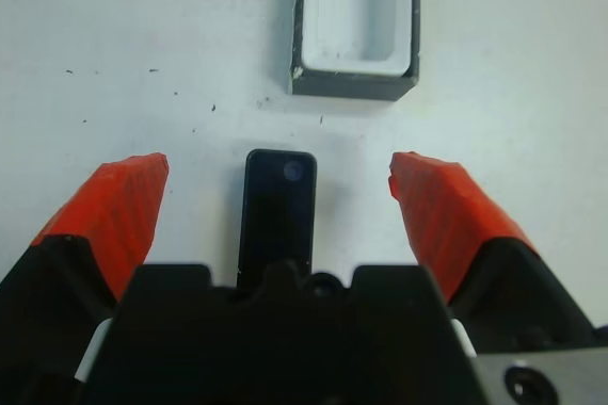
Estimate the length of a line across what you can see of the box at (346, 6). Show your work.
True size ≈ 4.7 cm
Opposite edges: (294, 6), (419, 8)
Size in pixels = √((419 - 294)² + (8 - 6)²) = 125 px
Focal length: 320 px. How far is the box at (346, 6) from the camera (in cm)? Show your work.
Depth = focal length · true size / size in pixels = 320 · 4.7 / 125 = 12.0 cm
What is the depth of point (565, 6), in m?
0.146
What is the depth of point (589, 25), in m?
0.145
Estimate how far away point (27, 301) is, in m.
0.060
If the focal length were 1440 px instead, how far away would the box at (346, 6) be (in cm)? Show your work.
Depth = focal length · true size / size in pixels = 1440 · 4.7 / 125 = 54.1 cm
